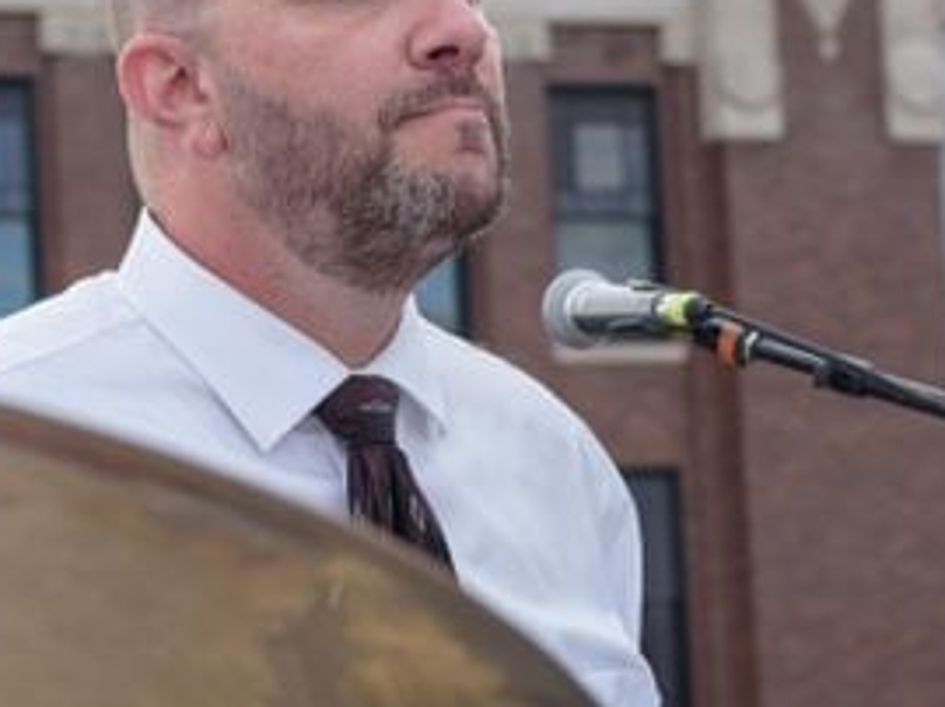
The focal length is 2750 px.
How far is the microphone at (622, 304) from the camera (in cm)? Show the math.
Opposite edges: (541, 301), (691, 332)
Real size across the view ≈ 15.0 cm
Size in pixels = sqrt((691 - 541)^2 + (332 - 301)^2) = 153 px
Depth = focal length * real size / size in pixels = 2750 * 15.0 / 153 = 269.6 cm
